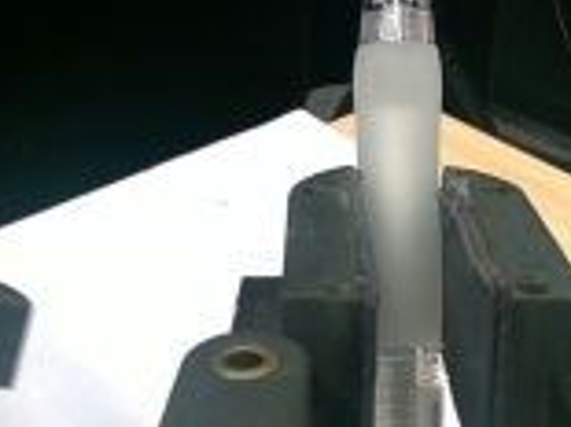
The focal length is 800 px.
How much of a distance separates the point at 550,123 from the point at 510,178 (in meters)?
1.199

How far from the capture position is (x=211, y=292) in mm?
408

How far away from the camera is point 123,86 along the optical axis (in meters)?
1.107

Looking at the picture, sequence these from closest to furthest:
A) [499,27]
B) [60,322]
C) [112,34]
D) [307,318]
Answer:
[307,318], [60,322], [112,34], [499,27]

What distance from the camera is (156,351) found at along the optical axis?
1.235 ft

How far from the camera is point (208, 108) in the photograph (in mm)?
1204

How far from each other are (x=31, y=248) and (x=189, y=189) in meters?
0.097

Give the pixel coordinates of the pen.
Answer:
[399, 207]

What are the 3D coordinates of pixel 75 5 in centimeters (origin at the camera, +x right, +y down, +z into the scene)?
(-26.4, -26.4, 102.0)

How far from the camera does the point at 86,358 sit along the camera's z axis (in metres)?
0.375

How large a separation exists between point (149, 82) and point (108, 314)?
77.1cm

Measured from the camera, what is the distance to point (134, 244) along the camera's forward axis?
445 millimetres

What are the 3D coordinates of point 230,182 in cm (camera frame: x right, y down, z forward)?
(-3.3, -1.9, 49.1)

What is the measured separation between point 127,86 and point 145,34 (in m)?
0.075

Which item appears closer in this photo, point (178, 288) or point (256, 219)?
point (178, 288)

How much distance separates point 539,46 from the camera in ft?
5.081

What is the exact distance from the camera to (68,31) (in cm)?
102.7

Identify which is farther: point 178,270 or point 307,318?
point 178,270
